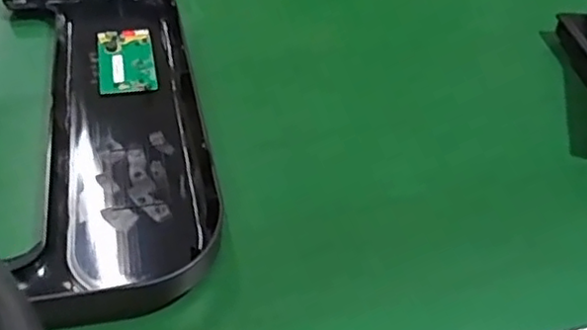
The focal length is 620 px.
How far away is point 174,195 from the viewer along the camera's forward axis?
55.8 centimetres

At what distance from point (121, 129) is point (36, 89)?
182mm

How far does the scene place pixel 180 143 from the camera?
0.600 meters

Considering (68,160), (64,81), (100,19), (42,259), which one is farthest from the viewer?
(100,19)

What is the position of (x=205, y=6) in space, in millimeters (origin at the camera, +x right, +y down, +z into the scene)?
(-133, -236, 905)

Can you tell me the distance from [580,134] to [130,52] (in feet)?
1.599

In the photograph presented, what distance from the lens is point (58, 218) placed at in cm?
51.1

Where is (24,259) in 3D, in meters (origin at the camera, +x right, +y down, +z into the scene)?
(-0.212, 0.074, 0.481)

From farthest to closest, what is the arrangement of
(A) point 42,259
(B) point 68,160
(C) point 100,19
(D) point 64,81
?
(C) point 100,19 > (D) point 64,81 > (B) point 68,160 > (A) point 42,259

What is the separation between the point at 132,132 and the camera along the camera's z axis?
602 millimetres

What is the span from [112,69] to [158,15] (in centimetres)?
12.1

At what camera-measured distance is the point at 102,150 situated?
577 mm

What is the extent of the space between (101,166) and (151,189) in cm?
5.3

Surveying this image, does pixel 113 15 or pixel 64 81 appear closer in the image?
pixel 64 81

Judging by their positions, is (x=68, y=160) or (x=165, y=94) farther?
(x=165, y=94)

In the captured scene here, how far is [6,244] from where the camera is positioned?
650 mm

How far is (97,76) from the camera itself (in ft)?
2.151

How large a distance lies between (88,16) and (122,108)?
188 millimetres

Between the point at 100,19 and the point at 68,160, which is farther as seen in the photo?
the point at 100,19

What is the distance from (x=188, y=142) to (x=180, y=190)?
0.176 feet

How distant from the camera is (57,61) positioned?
0.666 m

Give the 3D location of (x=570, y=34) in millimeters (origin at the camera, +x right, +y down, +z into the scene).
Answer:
(323, -156, 758)

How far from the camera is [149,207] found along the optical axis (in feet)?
1.782
